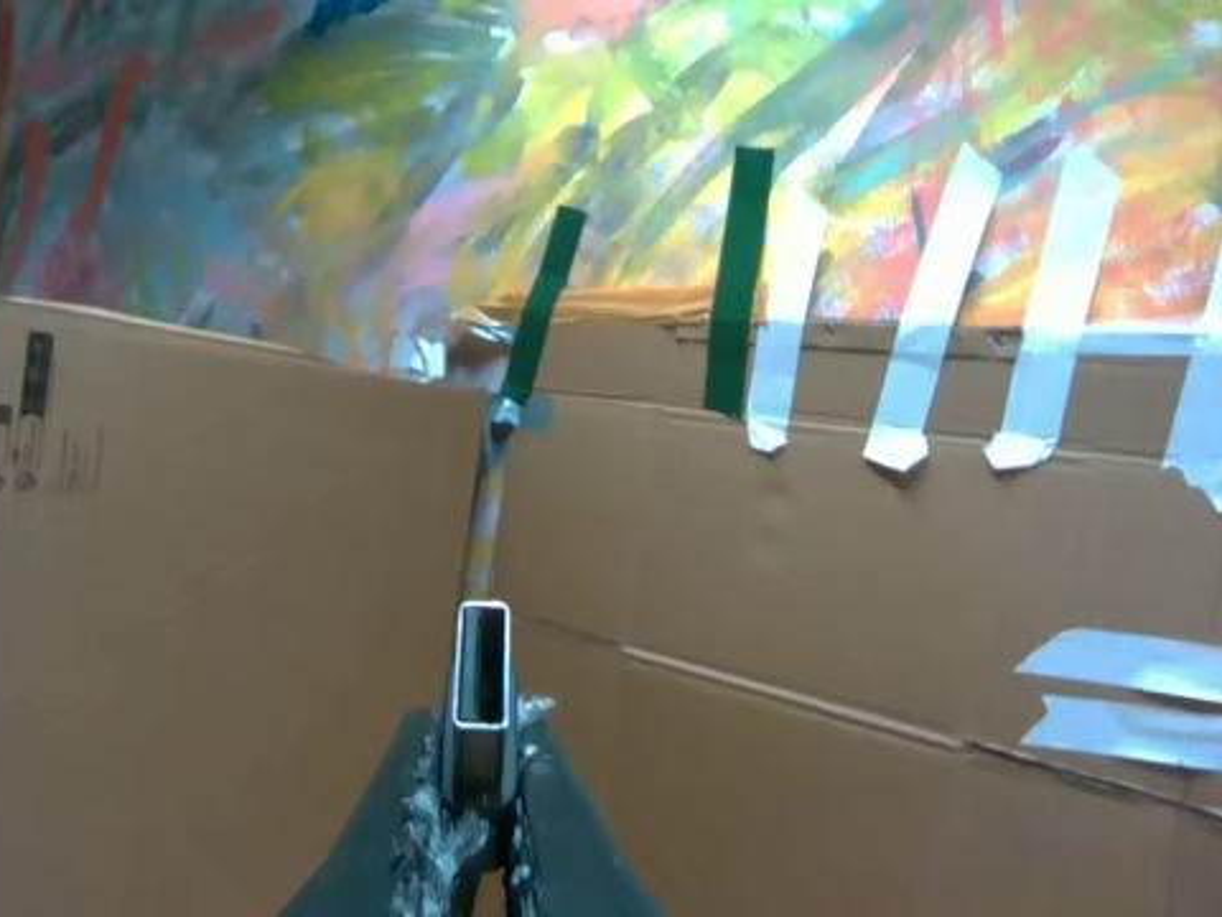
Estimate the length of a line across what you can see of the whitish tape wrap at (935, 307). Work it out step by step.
Physical size ≈ 30.3 cm
Endpoints: (891, 467), (977, 157)
Size in the image = √((977 − 891)² + (467 − 157)²) = 322 px
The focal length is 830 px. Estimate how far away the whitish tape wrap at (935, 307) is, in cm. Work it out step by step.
Depth = focal length × physical size / size in the image = 830 × 30.3 / 322 = 78.1 cm
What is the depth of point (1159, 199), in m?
0.699
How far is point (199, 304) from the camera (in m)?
1.423
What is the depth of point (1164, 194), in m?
0.697
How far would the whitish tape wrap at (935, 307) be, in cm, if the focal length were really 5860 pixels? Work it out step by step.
Depth = focal length × physical size / size in the image = 5860 × 30.3 / 322 = 551.4 cm
